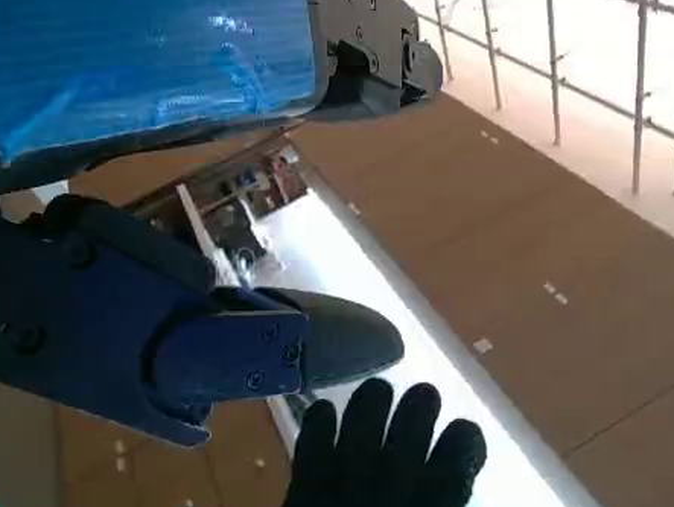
Find the distance between the point at (530, 315) and the camera. (Unit: feet) Just the number.
Answer: 7.1
The point at (254, 436) or the point at (508, 73), which one's closer?
Answer: point at (254, 436)
Can you tell how much farther the camera is from the point at (647, 73) than from the point at (612, 224) (feet)? Just the number.
Answer: 2.1
From the point at (612, 224), how far is the point at (254, 436) (feet)? Just the number.
Answer: 5.1
What distance is the point at (507, 299) from the camera at (feet)? Just the number.
Answer: 7.4
8 feet: is the point at (443, 111) farther than that from the camera?
Answer: Yep
